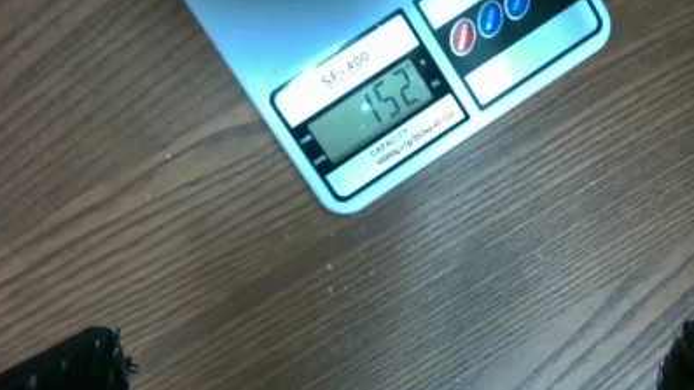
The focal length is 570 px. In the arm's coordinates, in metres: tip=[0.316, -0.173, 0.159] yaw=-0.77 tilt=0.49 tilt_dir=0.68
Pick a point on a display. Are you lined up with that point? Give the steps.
Display: at (374, 112)
Going straight down, the gripper lands at: (377, 244)
Error right in the picture ≈ -0.002 m
Error up in the picture ≈ 0.059 m
Picture right, in the arm's axes = (cos(yaw), sin(yaw)) = (cos(-0.77), sin(-0.77)) = (0.718, -0.696)
Picture up, in the arm's axes = (-sin(yaw), cos(yaw)) = (0.696, 0.718)
Move = error right × picture right + error up × picture up = -0.002 × (0.718, -0.696) + 0.059 × (0.696, 0.718) = (0.040, 0.044) m
Goal = tip + move = (0.316, -0.173) + (0.040, 0.044) = (0.356, -0.129) m
Distance to move = √(0.040² + 0.044²) = 0.059 m
Lined up (within 0.02 m)? 0.059 ≥ 0.02, so no
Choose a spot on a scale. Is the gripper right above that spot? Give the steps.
Scale: at (436, 62)
Going straight down, the gripper lands at: (377, 244)
Error right in the picture ≈ 0.024 m
Error up in the picture ≈ 0.082 m
Picture right, in the arm's axes = (cos(yaw), sin(yaw)) = (cos(-0.77), sin(-0.77)) = (0.718, -0.696)
Picture up, in the arm's axes = (-sin(yaw), cos(yaw)) = (0.696, 0.718)
Move = error right × picture right + error up × picture up = 0.024 × (0.718, -0.696) + 0.082 × (0.696, 0.718) = (0.074, 0.042) m
Goal = tip + move = (0.316, -0.173) + (0.074, 0.042) = (0.390, -0.131) m
Distance to move = √(0.074² + 0.042²) = 0.085 m
Lined up (within 0.02 m)? 0.085 ≥ 0.02, so no
